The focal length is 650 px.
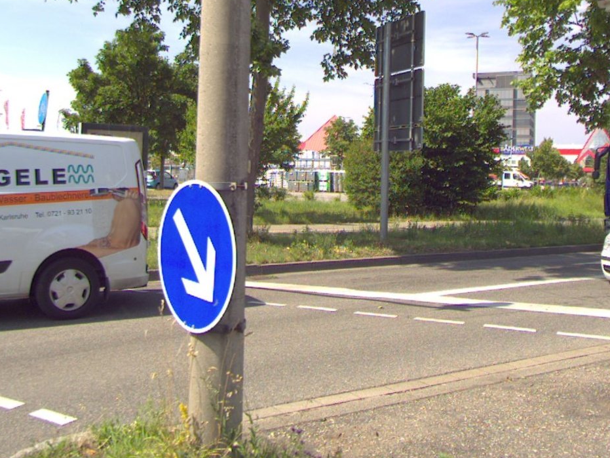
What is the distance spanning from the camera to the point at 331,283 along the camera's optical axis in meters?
8.87

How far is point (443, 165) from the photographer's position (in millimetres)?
25362

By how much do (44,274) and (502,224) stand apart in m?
12.0

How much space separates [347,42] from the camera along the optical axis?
17.2 m

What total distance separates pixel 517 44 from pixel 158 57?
13909mm

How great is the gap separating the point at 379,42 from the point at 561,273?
6.89 metres

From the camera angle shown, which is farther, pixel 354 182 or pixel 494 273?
pixel 354 182

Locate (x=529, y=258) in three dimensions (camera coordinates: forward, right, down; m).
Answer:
(12.12, 4.09, 0.50)

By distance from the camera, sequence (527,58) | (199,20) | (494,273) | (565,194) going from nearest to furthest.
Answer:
(494,273) < (199,20) < (527,58) < (565,194)

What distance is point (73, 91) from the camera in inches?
1096

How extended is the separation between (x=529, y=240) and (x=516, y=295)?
6910mm

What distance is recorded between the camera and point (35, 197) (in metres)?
6.53

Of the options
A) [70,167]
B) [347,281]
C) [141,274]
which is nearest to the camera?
[70,167]

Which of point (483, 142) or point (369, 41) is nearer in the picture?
point (369, 41)

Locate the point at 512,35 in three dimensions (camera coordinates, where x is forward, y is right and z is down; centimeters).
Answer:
(2316, 749, -669)

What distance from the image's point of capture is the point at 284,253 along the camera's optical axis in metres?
11.3

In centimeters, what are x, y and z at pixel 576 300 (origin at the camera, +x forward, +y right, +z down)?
(759, 307, 77)

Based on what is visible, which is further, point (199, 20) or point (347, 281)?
point (199, 20)

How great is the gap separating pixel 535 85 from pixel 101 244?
18.2 m

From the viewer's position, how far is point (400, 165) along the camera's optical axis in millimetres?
23804

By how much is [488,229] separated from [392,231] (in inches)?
105

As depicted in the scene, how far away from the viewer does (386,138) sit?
15.0 m

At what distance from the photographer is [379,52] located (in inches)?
569
